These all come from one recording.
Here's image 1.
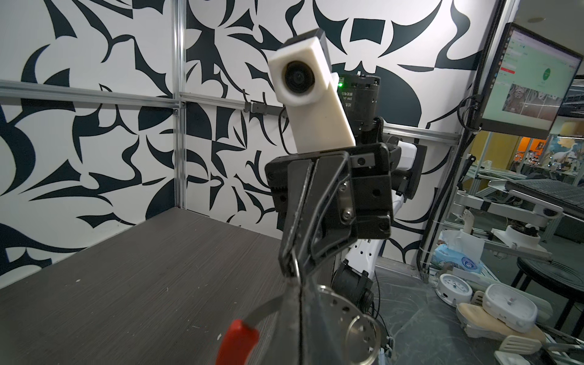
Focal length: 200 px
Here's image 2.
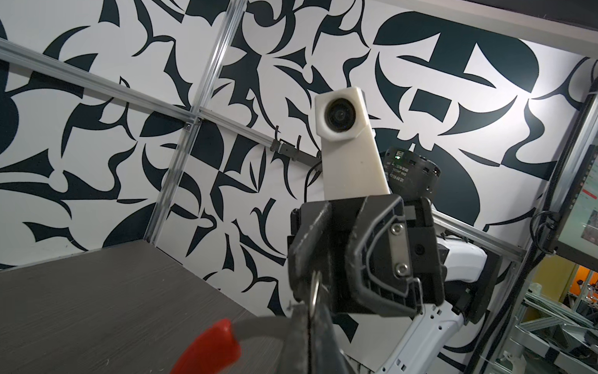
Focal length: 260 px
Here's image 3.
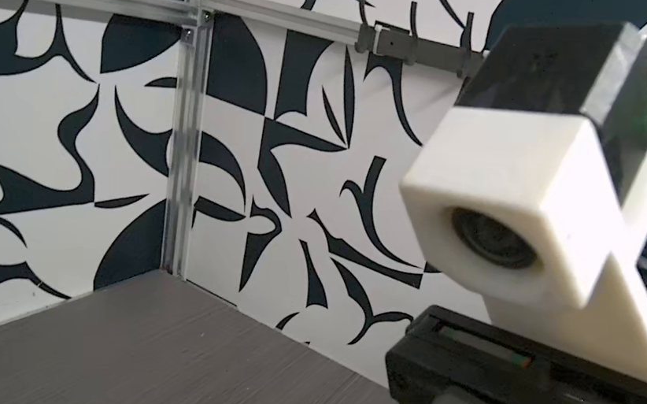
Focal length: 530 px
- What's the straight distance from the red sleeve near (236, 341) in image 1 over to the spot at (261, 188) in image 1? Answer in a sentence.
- It comes to 0.759 meters.
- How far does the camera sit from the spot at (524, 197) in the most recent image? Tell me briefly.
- Maybe 0.080 meters.
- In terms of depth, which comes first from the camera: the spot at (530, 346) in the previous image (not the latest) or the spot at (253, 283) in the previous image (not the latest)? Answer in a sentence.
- Pretty sure it's the spot at (530, 346) in the previous image (not the latest).
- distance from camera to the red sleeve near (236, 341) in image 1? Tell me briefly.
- About 0.092 meters from the camera.
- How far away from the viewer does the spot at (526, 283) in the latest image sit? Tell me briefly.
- About 0.097 meters.
